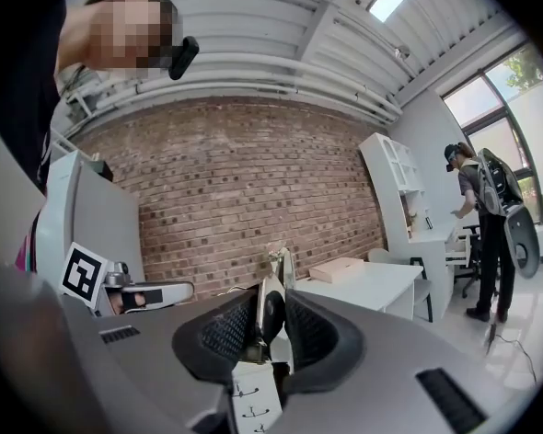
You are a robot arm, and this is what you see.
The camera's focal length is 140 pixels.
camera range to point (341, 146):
141.1 centimetres
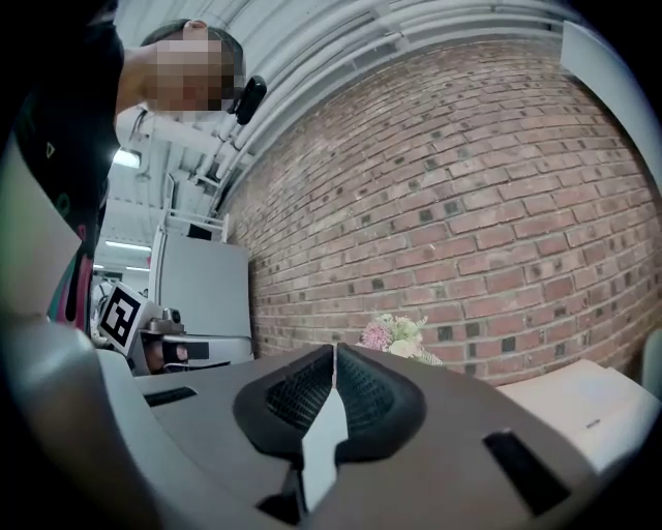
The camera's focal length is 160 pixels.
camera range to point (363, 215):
57.0 centimetres
